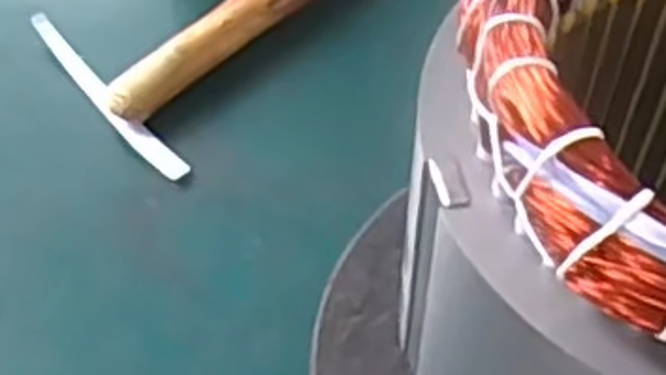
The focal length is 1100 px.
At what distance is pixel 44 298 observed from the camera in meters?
0.406

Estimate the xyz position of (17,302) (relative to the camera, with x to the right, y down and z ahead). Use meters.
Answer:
(-0.117, 0.043, 0.406)

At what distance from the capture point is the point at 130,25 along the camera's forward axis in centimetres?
48.9

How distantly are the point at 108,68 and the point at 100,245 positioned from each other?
0.293ft

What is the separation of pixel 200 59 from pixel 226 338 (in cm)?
12.7

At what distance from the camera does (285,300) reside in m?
0.411

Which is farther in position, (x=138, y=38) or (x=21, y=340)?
(x=138, y=38)

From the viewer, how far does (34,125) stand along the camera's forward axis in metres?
0.454

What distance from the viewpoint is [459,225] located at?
0.264m

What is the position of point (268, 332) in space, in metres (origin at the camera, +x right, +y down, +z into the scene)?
(-0.024, 0.053, 0.403)

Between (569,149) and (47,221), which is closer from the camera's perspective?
(569,149)

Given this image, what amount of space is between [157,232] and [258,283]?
4.5 cm

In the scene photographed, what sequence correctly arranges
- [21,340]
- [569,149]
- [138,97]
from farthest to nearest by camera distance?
[138,97] → [21,340] → [569,149]

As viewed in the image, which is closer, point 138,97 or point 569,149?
point 569,149

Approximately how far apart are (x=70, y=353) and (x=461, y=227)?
0.186m

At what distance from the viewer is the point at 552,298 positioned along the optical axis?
0.835 ft

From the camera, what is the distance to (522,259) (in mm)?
259

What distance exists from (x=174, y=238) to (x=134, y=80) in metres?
0.077

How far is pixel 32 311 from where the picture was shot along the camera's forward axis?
0.403 metres

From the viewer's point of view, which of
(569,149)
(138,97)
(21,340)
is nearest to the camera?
(569,149)

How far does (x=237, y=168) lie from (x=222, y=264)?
0.155 ft

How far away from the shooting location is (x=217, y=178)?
17.45 inches

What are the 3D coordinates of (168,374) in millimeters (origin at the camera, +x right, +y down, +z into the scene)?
(-58, 66, 389)
